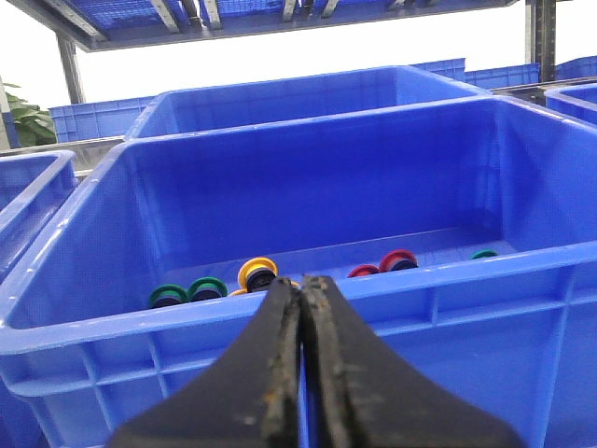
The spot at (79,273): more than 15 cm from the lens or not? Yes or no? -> yes
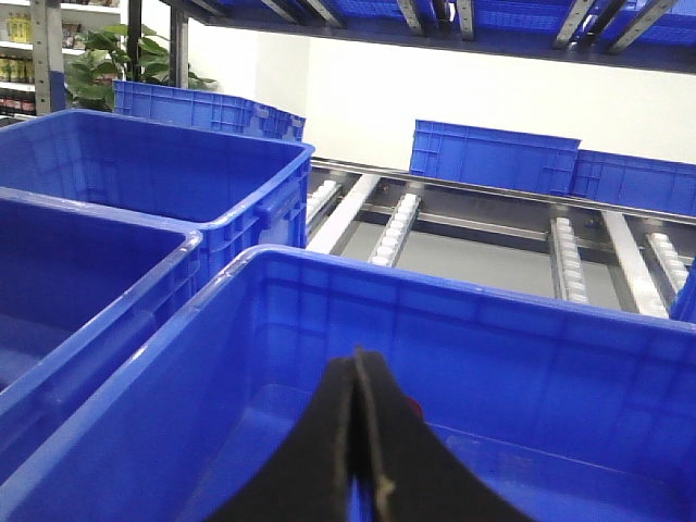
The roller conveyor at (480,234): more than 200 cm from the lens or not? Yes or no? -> no
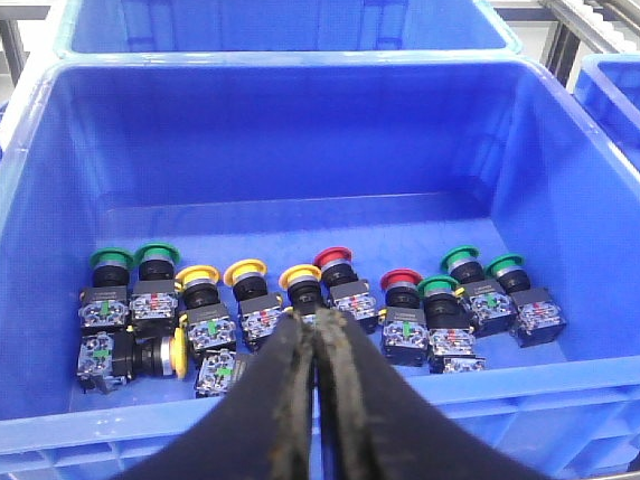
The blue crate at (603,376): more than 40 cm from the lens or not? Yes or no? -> no
